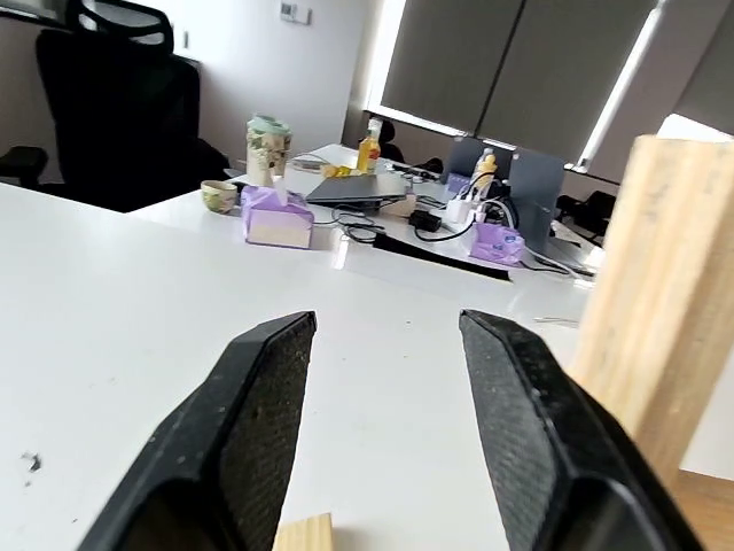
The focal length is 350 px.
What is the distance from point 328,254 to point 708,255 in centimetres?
52.6

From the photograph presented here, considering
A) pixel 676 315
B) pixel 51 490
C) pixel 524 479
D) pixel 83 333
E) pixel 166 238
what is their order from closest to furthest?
pixel 524 479 → pixel 676 315 → pixel 51 490 → pixel 83 333 → pixel 166 238

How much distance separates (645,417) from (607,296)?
33mm

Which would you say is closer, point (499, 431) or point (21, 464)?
point (499, 431)

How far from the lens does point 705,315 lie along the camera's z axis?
78mm

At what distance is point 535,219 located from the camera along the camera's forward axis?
88.2cm

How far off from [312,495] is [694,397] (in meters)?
0.20

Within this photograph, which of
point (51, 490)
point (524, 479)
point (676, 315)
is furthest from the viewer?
point (51, 490)

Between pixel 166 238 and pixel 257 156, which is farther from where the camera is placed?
pixel 257 156

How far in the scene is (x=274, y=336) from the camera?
0.255ft

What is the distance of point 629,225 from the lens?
0.10m

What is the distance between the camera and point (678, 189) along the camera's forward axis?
0.08 m

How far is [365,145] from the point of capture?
45.30 inches

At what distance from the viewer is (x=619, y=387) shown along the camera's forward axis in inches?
3.68

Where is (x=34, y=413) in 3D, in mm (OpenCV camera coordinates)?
(-220, 74, 220)

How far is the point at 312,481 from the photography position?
0.23 meters

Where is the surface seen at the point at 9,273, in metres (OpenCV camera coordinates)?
(-0.355, -0.023, 0.331)

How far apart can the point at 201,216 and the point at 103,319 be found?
31.4 centimetres

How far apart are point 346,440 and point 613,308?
0.21 meters

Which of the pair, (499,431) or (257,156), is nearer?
(499,431)

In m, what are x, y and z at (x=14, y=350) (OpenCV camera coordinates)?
(-0.273, 0.039, 0.257)

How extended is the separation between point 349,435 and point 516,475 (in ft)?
0.72

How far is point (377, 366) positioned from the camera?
1.136 ft
